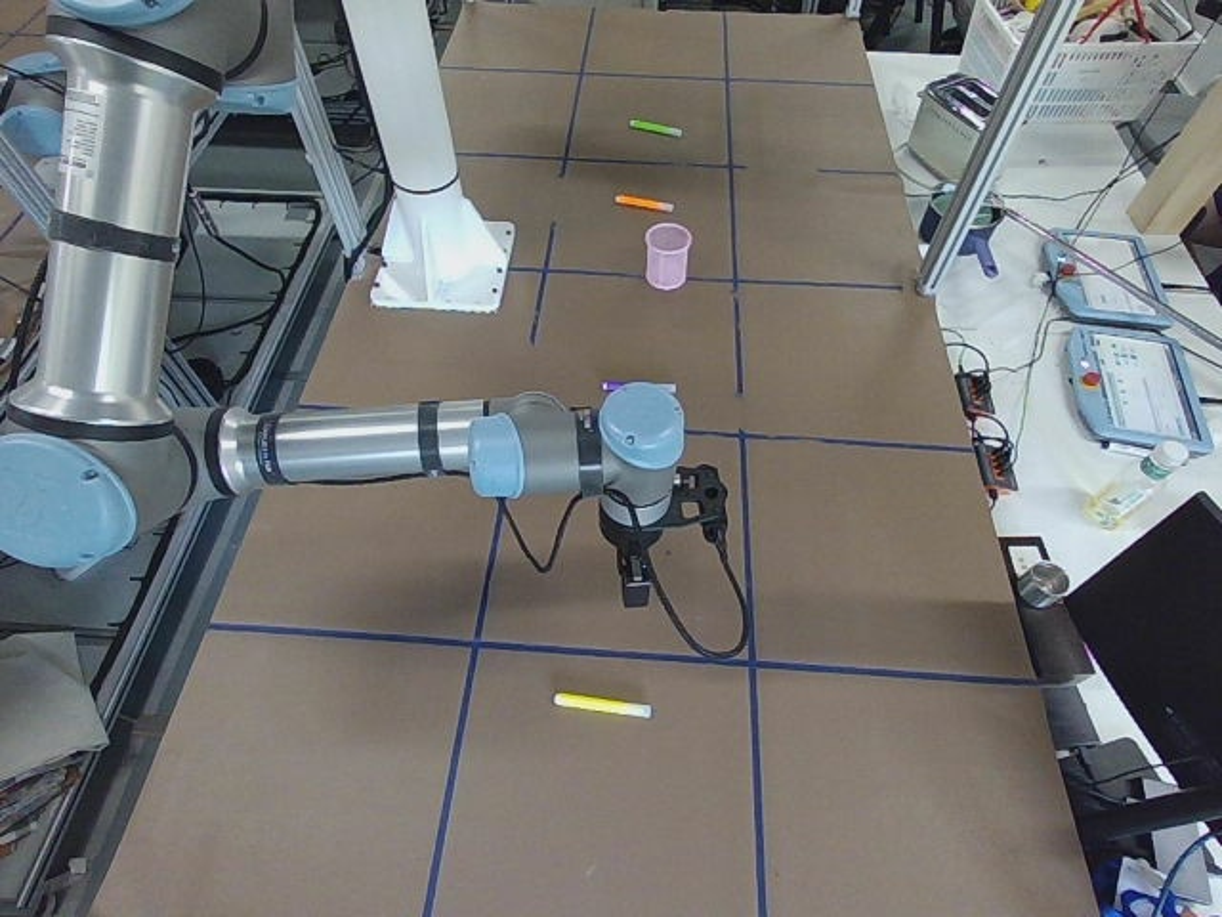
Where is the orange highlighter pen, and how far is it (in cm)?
(623, 199), 161.4 cm
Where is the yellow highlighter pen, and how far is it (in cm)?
(573, 702), 97.1 cm
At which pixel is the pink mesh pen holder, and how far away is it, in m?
(667, 256), 1.383 m
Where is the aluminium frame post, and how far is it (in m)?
(1005, 123), 1.130 m
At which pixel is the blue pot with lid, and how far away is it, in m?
(990, 214), 1.637 m
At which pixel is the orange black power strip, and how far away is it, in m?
(995, 457), 1.291 m
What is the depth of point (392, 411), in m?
0.745
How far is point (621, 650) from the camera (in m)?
1.018
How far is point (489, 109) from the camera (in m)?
1.852
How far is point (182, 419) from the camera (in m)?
0.705
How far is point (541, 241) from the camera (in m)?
1.535
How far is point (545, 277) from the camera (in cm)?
147.5
